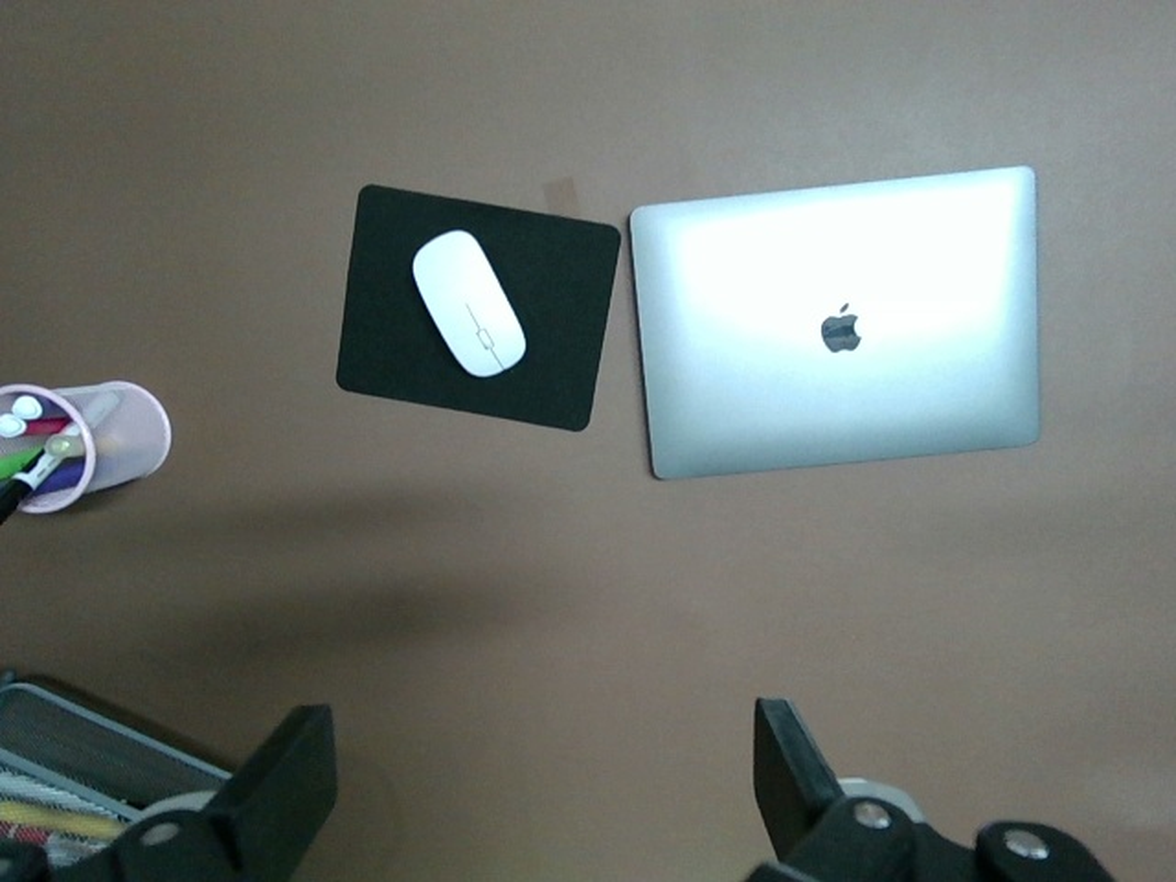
> depth from camera for the pink cup
(Unit: cm) No need to be exact. Format: JSON
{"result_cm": 50}
> Planning a pinch grasp: is the white mouse narrower than the 12 centimetres finger gap? Format: JSON
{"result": true}
> longest dimension the white mouse
(Unit: cm) No need to be exact. Format: JSON
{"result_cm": 11}
> distance from camera to the white mouse in cm? No need to be exact. Format: JSON
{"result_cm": 53}
